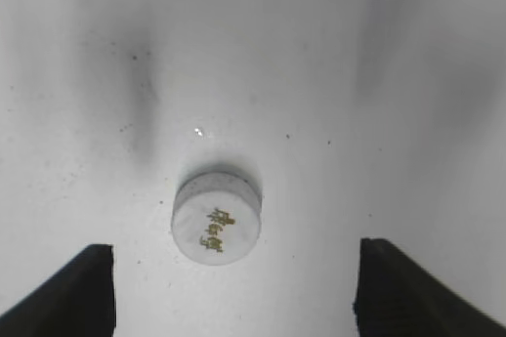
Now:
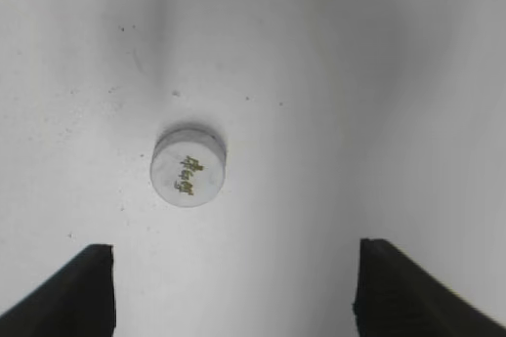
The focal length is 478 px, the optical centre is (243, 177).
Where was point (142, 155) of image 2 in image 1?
[161, 202]
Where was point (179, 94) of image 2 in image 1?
[204, 130]
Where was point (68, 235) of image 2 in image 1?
hidden
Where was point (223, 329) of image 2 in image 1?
out of view
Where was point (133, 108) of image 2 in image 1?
[149, 149]
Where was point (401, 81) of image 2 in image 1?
[482, 110]
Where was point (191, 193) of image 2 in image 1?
[220, 250]
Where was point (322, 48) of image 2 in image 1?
[383, 73]
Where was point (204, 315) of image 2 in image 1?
out of view
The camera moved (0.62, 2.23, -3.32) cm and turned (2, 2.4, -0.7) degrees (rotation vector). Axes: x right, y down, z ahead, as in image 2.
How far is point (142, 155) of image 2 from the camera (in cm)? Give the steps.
In image 1: (161, 202)
Lens distortion: small
Without the rotation = (161, 202) rotated by (-2, -2.4, 0.7) degrees = (140, 218)
Parallax in y = 218 - 155 = 63 px
Pixels from centre = 218 - 177 = 41 px
Depth = (focal length * move down - pixels from centre * move ahead) / parallax = (478 * 2.23 - 41 * (-3.32)) / 63 = (1065.94 - (-136.12)) / 63 = 1202.06 / 63 = 19.1 cm
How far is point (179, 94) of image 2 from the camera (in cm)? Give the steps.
In image 1: (204, 130)
Lens distortion: small
Without the rotation = (204, 130) rotated by (-2, -2.4, 0.7) degrees = (184, 146)
Parallax in y = 146 - 94 = 52 px
Pixels from centre = 146 - 177 = -31 px
Depth = (focal length * move down - pixels from centre * move ahead) / parallax = (478 * 2.23 - (-31) * (-3.32)) / 52 = (1065.94 - 102.92) / 52 = 963.02 / 52 = 18.5 cm
